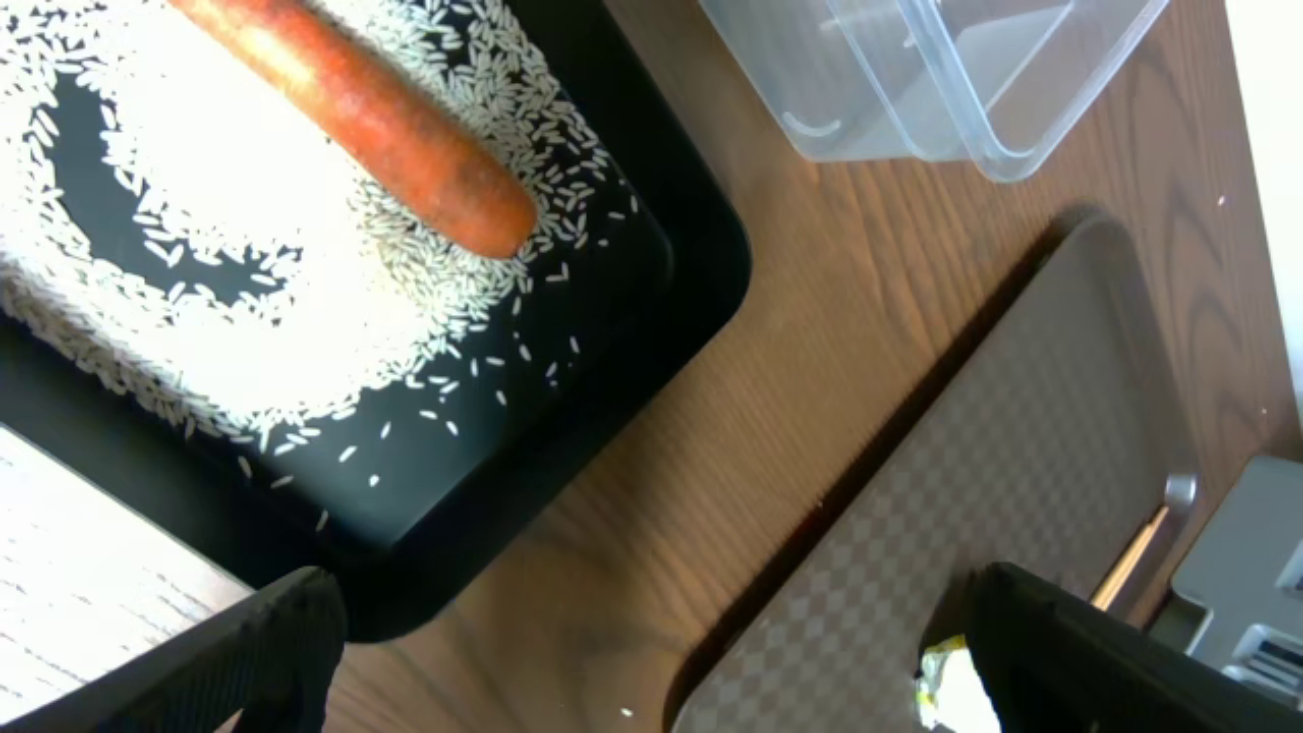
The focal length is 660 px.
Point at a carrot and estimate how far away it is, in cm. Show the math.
Pixel: (422, 155)
Opposite edges: (334, 138), (392, 70)
Size in pixels = sqrt((392 - 334)**2 + (138 - 70)**2) = 89 px
Actual size ~ 2.6 cm
Distance from the camera = focal length * actual size / size in pixels = 660 * 2.6 / 89 = 19.3 cm
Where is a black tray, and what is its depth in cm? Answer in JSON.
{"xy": [404, 546], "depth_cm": 23.3}
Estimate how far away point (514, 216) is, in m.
0.206
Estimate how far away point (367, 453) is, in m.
0.224
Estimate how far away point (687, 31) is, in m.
0.255
